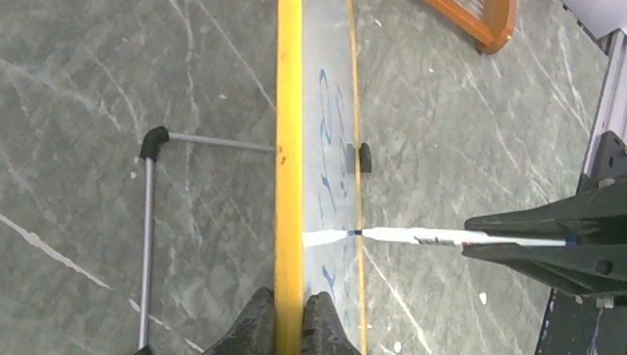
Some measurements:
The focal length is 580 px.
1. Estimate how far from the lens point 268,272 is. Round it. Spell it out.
Sixteen inches
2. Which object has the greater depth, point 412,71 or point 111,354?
Point 412,71
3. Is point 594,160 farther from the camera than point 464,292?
Yes
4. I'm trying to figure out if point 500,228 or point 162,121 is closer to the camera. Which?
Point 500,228
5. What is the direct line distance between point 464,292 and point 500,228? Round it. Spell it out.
Six inches
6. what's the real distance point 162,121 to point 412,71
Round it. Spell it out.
Ten inches
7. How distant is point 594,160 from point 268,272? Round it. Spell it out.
Seventeen inches
